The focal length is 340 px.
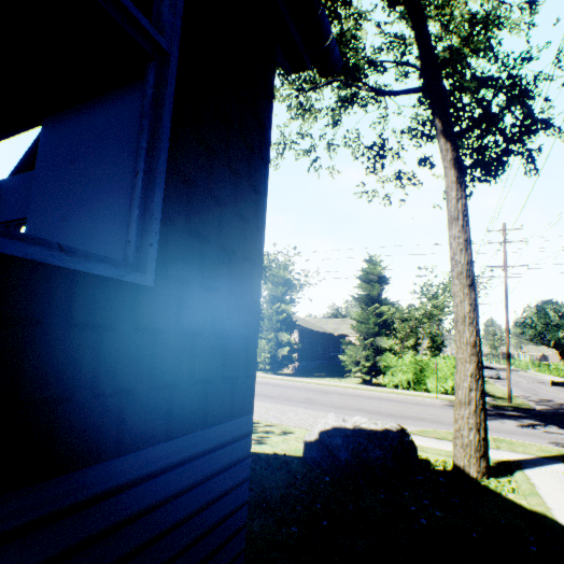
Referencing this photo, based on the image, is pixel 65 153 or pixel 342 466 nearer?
pixel 65 153

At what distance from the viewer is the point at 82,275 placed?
1.37 meters

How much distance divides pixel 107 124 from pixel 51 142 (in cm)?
102

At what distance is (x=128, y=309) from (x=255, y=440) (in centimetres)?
1004

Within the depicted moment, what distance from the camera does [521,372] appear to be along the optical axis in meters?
70.2

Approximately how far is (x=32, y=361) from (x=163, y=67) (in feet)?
5.39

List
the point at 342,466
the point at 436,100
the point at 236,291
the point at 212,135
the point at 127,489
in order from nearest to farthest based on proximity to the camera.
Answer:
the point at 127,489, the point at 212,135, the point at 236,291, the point at 342,466, the point at 436,100

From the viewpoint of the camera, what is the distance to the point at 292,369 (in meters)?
34.8

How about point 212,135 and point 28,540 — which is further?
point 212,135

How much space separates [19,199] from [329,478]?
8.77 meters

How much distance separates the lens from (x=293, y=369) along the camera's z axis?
37022mm

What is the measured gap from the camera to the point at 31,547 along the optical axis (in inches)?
45.2

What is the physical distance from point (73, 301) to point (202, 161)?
1206mm

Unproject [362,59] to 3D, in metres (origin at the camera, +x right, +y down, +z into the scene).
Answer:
(3.67, -10.35, 16.75)

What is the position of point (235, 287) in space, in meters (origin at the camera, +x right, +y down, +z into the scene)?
(-0.34, 0.05, 2.46)

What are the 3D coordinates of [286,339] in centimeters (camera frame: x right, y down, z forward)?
(34, 530, 3131)

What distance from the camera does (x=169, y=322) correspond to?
1830 mm

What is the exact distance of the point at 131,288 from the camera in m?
1.60

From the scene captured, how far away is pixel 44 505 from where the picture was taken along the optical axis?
119cm

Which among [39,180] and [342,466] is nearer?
[39,180]

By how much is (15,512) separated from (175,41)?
2305mm

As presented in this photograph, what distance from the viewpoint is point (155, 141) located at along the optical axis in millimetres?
1813

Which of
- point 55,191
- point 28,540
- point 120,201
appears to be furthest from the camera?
point 55,191
